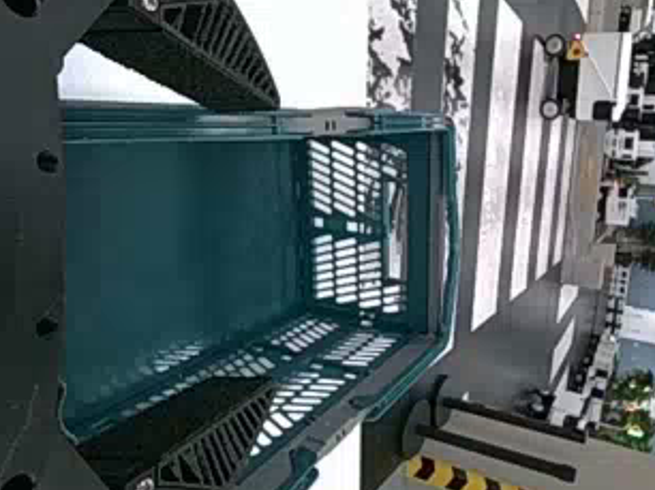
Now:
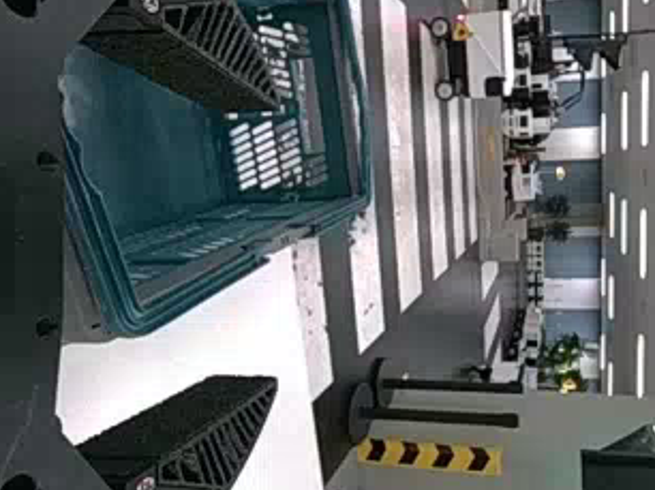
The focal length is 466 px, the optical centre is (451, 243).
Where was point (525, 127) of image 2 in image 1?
[629, 149]
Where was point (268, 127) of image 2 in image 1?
[351, 244]
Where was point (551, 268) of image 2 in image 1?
[634, 296]
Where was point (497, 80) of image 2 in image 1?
[607, 104]
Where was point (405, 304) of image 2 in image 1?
[477, 322]
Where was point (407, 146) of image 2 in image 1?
[503, 166]
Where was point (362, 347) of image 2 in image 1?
hidden
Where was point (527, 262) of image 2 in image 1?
[609, 286]
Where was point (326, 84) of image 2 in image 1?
[418, 215]
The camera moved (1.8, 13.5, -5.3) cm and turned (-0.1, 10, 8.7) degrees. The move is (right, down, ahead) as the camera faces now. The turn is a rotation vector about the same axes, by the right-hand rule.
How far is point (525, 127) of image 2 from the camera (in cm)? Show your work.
In image 1: (629, 149)
Lens distortion: small
With the camera's turn undone = (629, 149) rotated by (0.1, -10, -8.7) degrees = (526, 134)
Shift in y = 134 - 127 = 7 px, too small to triangulate
Depth by eye ≈ 891.3 cm
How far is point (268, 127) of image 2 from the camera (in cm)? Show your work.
In image 1: (351, 244)
Lens distortion: small
With the camera's turn undone = (351, 244) rotated by (0.1, -10, -8.7) degrees = (263, 266)
Shift in y = 266 - 127 = 139 px
Pixels from centre = 266 - 243 = 23 px
Depth = (focal length · move down - pixels from centre · move ahead) / shift = (466 · 13.5 - 23 · (-5.3)) / 139 = (6291 - (-121.9)) / 139 = 6412.9 / 139 = 46.1 cm
